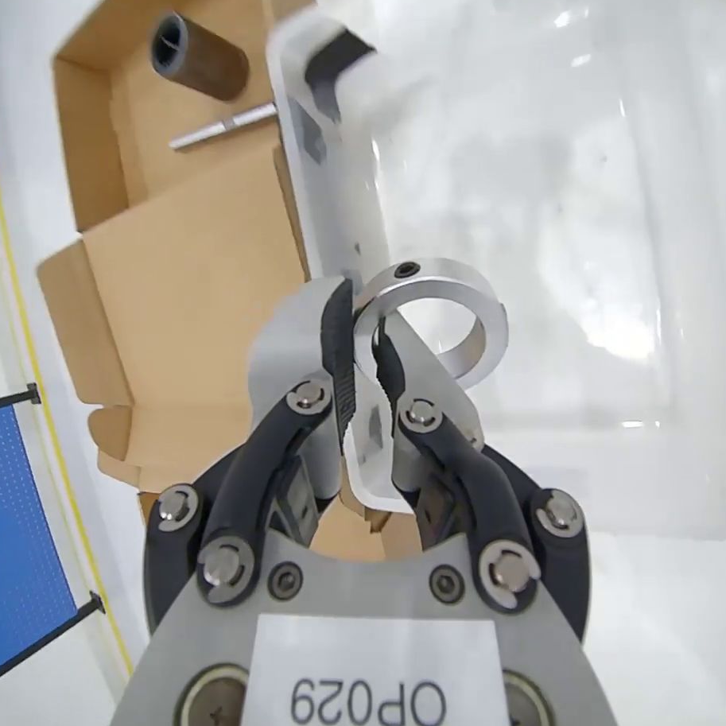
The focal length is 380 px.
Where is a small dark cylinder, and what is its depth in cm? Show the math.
Location: (186, 53)
Edges: (185, 85), (213, 33)
Size in the image = √((213 - 185)² + (85 - 33)²) = 59 px
True size ≈ 5.0 cm
Depth = focal length × true size / size in the image = 380 × 5.0 / 59 = 32.2 cm
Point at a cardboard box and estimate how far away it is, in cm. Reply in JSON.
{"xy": [189, 251], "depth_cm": 33.9}
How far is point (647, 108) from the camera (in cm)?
21.5
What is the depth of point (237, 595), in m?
0.06
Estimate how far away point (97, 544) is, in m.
2.17
